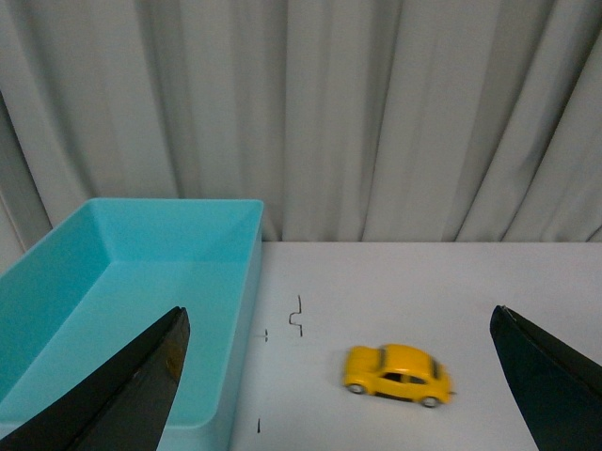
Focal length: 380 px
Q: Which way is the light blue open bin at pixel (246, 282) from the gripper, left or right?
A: Left.
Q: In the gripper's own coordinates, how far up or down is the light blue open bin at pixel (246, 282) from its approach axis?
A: 6.6 inches down.
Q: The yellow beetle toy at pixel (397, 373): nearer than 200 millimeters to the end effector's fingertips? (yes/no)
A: No.
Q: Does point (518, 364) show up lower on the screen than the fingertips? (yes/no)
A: Yes.
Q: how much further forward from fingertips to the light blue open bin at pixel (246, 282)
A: 9.0 inches.
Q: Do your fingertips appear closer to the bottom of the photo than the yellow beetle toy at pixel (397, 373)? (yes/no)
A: No.
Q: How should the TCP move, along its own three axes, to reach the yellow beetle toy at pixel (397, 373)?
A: 3.3 inches right, then 8.9 inches down, then 6.4 inches forward.
